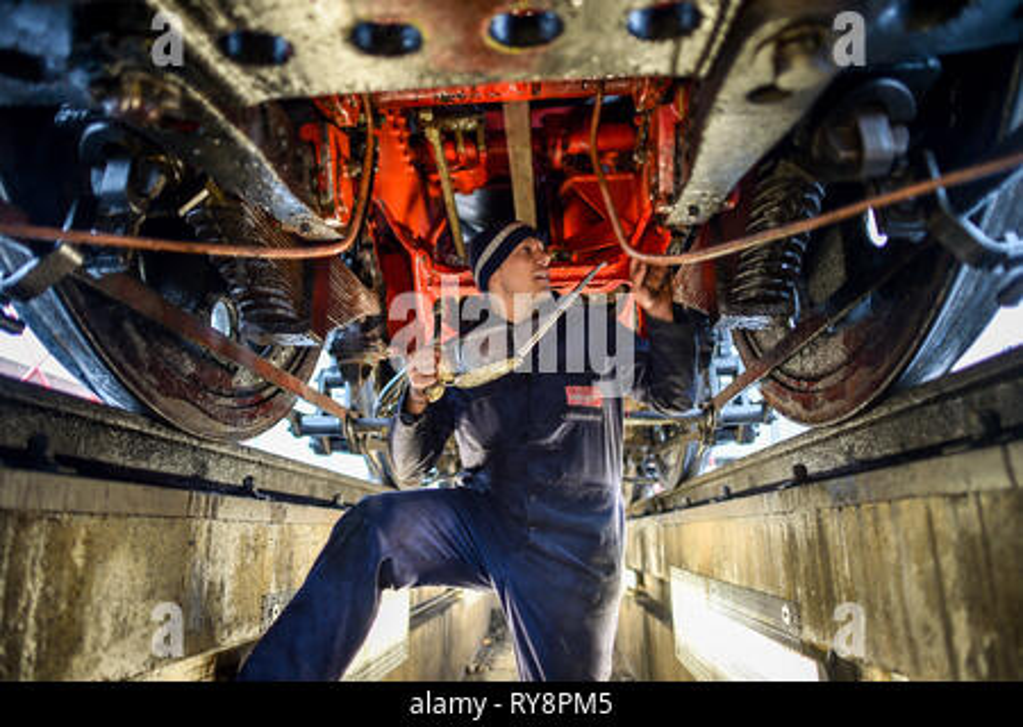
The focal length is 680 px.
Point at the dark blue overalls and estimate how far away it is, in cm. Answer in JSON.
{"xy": [498, 512], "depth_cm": 164.5}
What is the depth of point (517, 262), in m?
1.834
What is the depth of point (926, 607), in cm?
126.4
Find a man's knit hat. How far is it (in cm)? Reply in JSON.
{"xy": [496, 248], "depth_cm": 185.6}
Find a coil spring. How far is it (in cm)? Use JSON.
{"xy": [780, 257], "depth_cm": 146.5}
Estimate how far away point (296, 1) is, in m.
0.893
